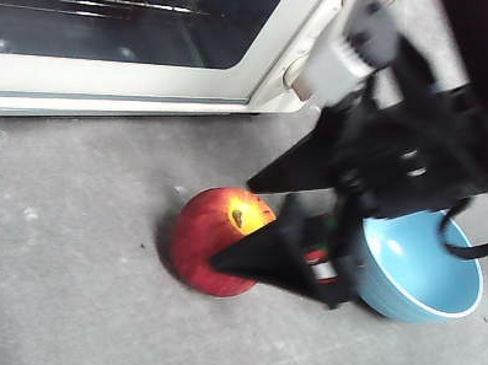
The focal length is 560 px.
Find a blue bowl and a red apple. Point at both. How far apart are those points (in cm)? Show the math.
Blue bowl: at (408, 266), depth ≈ 51.0 cm
Red apple: at (220, 215), depth ≈ 36.6 cm
Gap in the image plane ≈ 18.2 cm
Depth gap = 51.0 - 36.6 = 14.4 cm
Distance = √(gap in the image plane² + depth gap²) = √(18.2² + 14.4²) = 23.2 cm
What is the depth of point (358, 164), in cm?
31.7
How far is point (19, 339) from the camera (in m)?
0.332
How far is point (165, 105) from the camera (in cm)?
44.0
